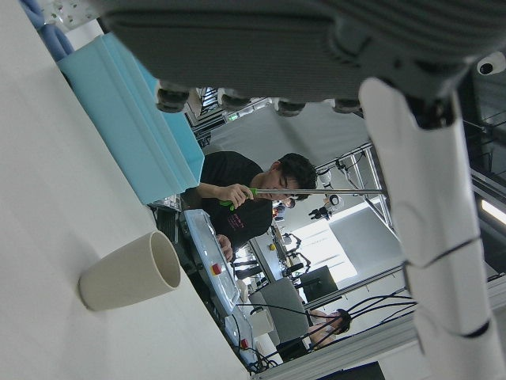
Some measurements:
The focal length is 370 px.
the beige cup at (130,271) est. width: 6.9 centimeters.
depth at the beige cup at (130,271): 42.4 centimeters.
